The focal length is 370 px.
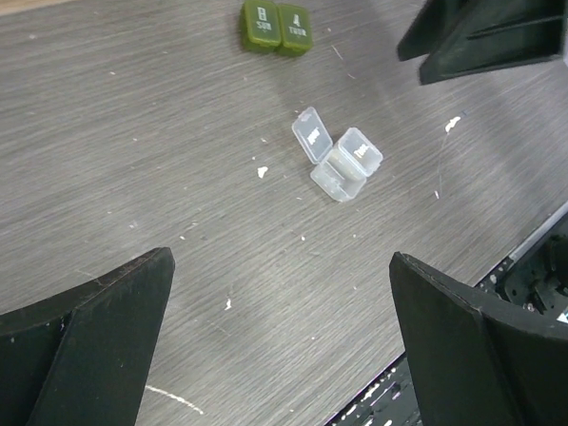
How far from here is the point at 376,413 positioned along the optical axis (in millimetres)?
292

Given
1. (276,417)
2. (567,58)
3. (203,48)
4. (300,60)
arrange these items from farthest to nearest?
(567,58), (300,60), (203,48), (276,417)

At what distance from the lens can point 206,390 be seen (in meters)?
0.25

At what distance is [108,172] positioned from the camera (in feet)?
0.83

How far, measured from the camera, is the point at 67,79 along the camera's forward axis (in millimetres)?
257

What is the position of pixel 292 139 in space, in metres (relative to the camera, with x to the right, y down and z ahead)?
(0.007, -0.063, 0.319)

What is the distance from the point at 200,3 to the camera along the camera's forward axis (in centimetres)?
31.2

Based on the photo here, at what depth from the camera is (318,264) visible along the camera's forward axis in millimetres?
301

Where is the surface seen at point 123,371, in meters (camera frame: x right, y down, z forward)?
(-0.045, 0.044, 0.104)

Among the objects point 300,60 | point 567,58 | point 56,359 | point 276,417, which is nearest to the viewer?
point 56,359

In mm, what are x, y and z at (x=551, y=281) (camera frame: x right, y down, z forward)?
(284, 73, 390)

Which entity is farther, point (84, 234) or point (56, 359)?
point (84, 234)

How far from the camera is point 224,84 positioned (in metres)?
0.30

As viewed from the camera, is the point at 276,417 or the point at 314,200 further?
the point at 314,200

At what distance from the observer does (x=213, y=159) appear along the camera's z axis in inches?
11.27

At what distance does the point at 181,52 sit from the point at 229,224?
0.14m

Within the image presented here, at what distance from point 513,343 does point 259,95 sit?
28.2 cm

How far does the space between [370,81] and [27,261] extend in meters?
0.32

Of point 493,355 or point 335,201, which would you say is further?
point 335,201

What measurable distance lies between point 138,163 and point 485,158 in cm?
36.2

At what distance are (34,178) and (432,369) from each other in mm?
249

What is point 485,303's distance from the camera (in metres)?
0.09
